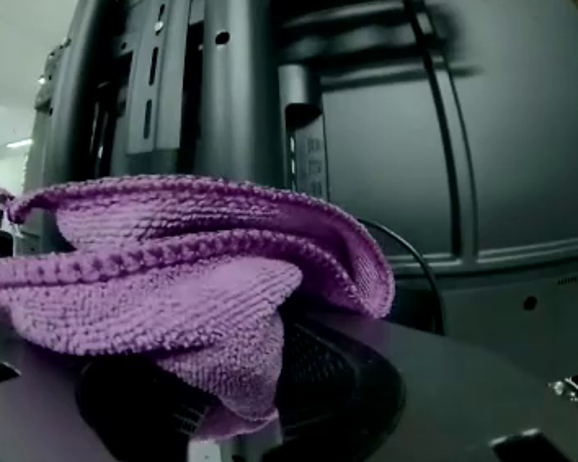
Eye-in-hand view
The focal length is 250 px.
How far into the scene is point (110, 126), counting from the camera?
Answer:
Approx. 26.2 cm.
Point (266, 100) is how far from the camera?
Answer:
Approx. 12.4 cm.
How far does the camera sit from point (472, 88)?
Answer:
Approx. 18.4 cm.
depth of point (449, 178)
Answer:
Approx. 19.6 cm.
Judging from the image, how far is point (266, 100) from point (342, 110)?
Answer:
Approx. 12.1 cm.
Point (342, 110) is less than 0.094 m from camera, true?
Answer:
No.
